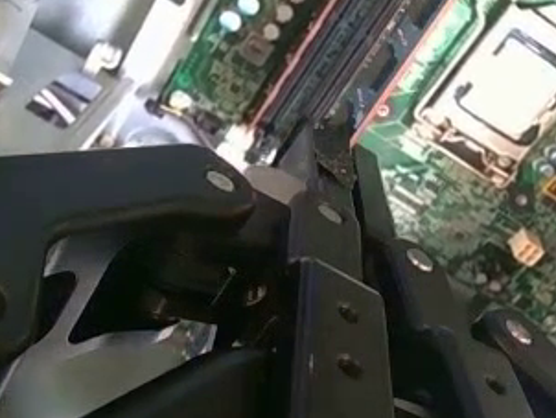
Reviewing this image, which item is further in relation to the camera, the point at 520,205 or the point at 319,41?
the point at 520,205

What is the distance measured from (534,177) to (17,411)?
0.905 ft

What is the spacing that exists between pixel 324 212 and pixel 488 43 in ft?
0.61

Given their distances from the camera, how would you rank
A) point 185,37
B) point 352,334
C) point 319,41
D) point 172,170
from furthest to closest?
point 185,37
point 319,41
point 172,170
point 352,334

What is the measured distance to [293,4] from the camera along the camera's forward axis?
282 mm

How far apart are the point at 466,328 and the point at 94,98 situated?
0.22 m

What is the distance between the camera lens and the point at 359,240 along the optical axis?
0.12 meters

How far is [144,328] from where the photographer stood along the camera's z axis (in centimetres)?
10.7

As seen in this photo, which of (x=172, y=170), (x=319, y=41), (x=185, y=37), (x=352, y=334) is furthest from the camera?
(x=185, y=37)

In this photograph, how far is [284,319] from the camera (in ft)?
0.31

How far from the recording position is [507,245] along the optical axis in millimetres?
331

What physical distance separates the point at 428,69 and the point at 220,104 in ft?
0.29

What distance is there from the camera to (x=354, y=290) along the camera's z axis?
9.9cm

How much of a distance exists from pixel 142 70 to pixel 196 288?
218 mm

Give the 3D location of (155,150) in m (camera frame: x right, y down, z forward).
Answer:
(-0.018, -0.009, 0.111)

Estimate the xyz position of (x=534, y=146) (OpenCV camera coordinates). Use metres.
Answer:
(0.109, -0.027, 0.305)

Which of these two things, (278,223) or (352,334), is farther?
(278,223)

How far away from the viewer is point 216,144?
0.32 metres

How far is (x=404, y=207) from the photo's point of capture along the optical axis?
0.33 m

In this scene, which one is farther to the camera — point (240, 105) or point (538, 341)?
point (240, 105)

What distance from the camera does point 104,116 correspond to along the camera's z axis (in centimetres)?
28.0

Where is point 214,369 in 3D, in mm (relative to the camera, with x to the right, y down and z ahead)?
(-7, 18, 83)

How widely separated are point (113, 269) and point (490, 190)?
0.24 metres
